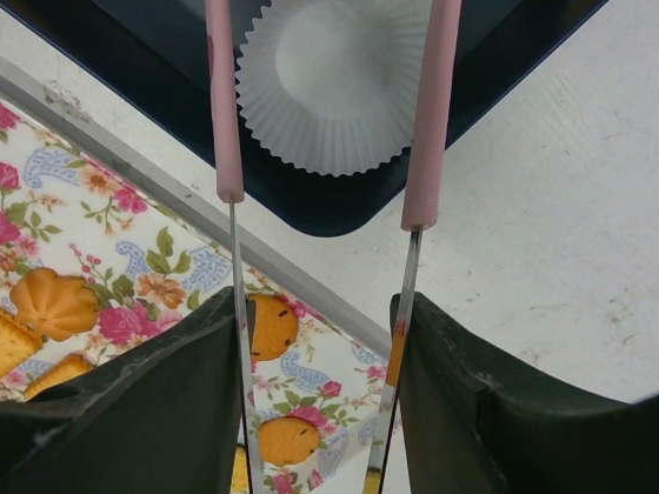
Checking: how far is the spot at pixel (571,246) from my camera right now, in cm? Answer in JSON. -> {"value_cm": 26.0}
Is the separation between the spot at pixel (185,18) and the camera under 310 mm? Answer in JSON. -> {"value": true}
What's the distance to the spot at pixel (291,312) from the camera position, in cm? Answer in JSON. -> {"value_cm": 27.0}
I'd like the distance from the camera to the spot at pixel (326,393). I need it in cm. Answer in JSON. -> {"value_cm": 30.9}
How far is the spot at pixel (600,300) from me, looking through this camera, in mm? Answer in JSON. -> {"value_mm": 280}
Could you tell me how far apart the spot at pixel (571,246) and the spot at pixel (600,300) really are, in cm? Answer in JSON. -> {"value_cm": 4.4}
